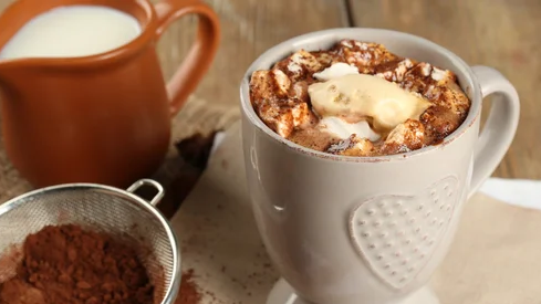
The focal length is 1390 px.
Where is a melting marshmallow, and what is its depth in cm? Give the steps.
Position in the image: (366, 100)
Edge pixels: (308, 91), (426, 108)
Size in pixels = √((426 - 308)² + (108 - 91)²) = 119 px
Physical size ≈ 4.2 cm
Distance = focal length · physical size / size in pixels = 1390 · 4.2 / 119 = 49.1 cm
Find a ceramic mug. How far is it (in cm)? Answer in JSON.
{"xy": [366, 215], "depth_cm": 48.8}
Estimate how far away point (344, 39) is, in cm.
53.0
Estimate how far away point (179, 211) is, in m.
0.60
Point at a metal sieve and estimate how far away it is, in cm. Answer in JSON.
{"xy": [33, 217], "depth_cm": 57.7}
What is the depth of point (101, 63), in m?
0.56
